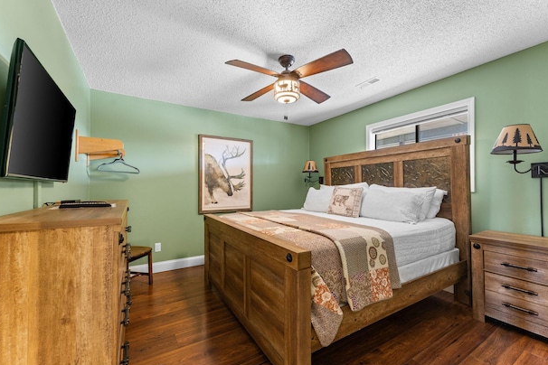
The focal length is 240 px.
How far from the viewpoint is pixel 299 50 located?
220 cm

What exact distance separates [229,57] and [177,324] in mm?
2471

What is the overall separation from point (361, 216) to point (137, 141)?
10.0ft

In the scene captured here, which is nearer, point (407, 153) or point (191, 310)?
point (191, 310)

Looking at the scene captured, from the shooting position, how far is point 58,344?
35.6 inches

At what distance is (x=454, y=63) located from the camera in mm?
2513

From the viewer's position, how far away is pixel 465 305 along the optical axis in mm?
2361

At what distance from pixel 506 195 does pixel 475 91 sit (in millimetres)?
1125

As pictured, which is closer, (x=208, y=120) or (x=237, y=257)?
(x=237, y=257)

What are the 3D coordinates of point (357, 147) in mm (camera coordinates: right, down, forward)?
(1339, -557, 3887)

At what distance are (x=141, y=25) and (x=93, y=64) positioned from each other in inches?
37.7

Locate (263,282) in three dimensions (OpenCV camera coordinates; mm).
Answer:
(-70, 660, 1579)

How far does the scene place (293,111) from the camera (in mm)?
3965

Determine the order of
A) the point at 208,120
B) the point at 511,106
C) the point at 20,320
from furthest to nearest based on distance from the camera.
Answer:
the point at 208,120 → the point at 511,106 → the point at 20,320

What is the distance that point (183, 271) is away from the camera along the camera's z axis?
10.9 feet

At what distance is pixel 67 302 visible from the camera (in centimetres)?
91

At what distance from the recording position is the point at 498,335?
1.89 meters

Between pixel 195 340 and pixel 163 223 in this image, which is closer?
pixel 195 340

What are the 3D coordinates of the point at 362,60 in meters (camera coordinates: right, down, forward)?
(0.88, -1.22, 2.44)

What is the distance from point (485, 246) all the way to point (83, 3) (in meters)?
3.66

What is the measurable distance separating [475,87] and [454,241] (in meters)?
1.65

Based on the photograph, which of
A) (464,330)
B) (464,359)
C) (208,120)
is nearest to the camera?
(464,359)

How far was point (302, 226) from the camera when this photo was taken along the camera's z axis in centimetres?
207
